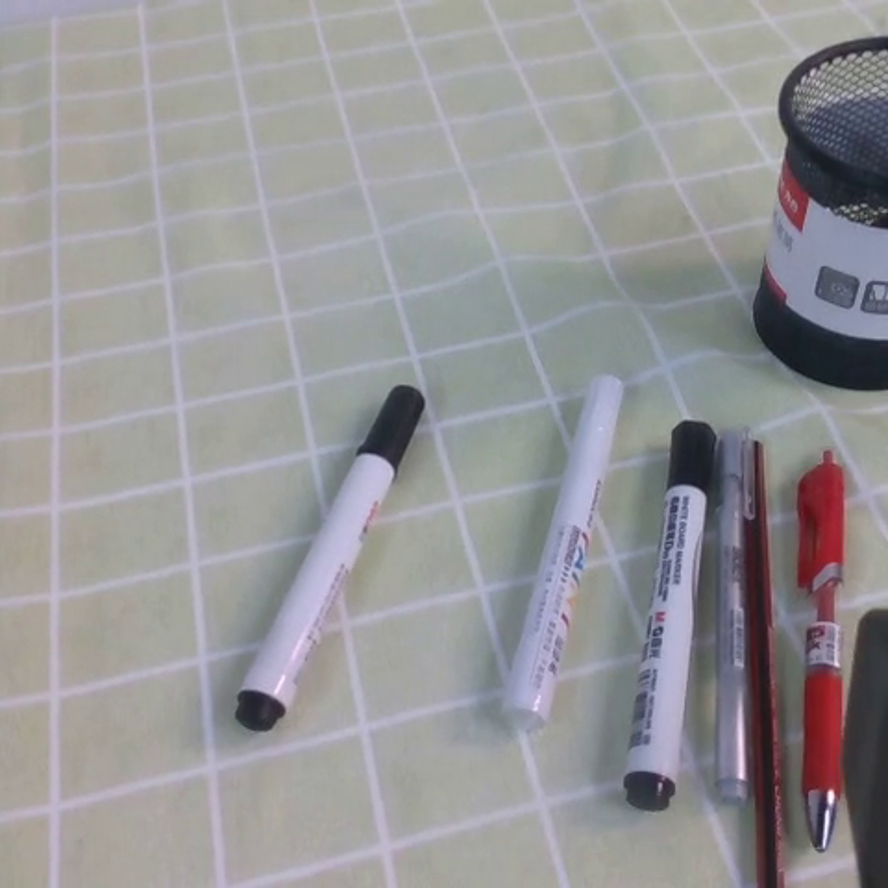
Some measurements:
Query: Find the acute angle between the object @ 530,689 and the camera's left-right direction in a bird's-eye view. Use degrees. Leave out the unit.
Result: 74
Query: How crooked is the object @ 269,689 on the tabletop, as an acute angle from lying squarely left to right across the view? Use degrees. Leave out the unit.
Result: 72
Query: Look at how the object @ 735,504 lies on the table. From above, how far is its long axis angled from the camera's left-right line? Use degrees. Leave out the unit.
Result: 79
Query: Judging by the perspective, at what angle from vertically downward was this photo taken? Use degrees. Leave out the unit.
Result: 41
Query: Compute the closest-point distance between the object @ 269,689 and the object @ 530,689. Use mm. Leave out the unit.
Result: 58
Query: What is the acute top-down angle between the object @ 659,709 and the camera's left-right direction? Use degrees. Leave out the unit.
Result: 76
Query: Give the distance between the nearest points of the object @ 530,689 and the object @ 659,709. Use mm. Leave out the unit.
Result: 22
